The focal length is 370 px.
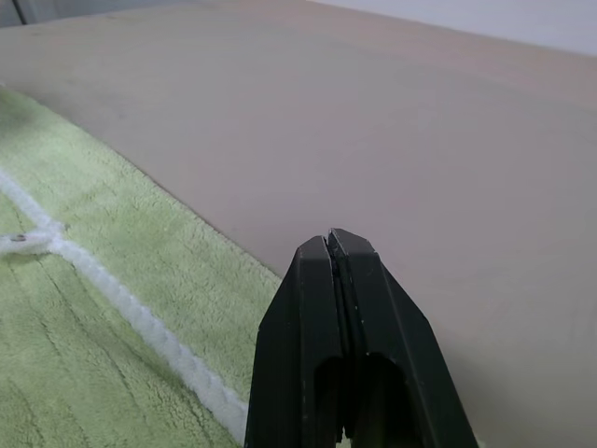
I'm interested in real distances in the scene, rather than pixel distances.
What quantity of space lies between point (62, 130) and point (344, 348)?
0.311m

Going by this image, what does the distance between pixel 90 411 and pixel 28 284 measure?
7.7cm

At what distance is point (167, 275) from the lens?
168 mm

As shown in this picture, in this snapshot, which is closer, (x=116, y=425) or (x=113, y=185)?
(x=116, y=425)

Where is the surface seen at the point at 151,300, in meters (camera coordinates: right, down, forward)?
(-0.061, 0.032, 0.157)

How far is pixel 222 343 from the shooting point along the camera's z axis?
14.0 cm

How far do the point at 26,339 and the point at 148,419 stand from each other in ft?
0.209

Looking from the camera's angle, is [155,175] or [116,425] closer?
[116,425]

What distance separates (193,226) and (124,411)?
0.311ft

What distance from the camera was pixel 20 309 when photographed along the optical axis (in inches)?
6.02

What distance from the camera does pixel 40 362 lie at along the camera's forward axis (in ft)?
0.445

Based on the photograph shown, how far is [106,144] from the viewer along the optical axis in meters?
0.278

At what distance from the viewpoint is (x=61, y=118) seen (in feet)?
0.999

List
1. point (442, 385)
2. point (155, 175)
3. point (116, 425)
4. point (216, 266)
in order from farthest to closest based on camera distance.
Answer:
point (155, 175) > point (216, 266) > point (116, 425) > point (442, 385)

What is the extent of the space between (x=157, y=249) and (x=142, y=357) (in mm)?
58

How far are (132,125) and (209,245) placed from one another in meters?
0.175

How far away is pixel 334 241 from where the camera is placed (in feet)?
0.284

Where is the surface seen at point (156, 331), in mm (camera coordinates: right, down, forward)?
(-54, 43, 146)

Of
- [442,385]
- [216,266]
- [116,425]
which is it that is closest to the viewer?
[442,385]

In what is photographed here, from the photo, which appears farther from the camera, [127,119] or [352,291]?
[127,119]

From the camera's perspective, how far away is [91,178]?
0.232m

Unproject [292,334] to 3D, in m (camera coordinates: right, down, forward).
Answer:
(0.000, 0.019, 0.063)

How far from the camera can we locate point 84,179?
231 mm
